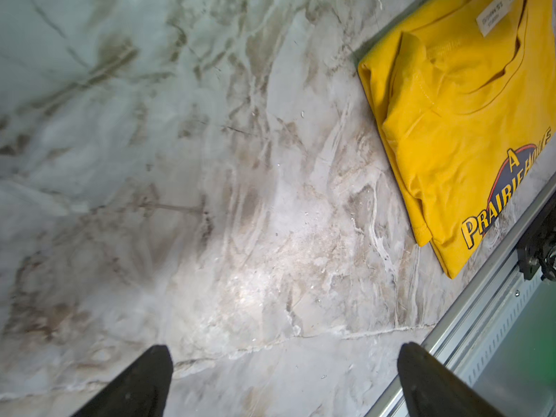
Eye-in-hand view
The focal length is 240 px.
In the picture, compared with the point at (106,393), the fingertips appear higher.
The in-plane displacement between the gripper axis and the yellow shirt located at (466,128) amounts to 17.6 cm right and 5.6 cm up.
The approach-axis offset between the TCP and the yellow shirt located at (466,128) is 18.3 cm.
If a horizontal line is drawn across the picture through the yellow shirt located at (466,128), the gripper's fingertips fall below it.
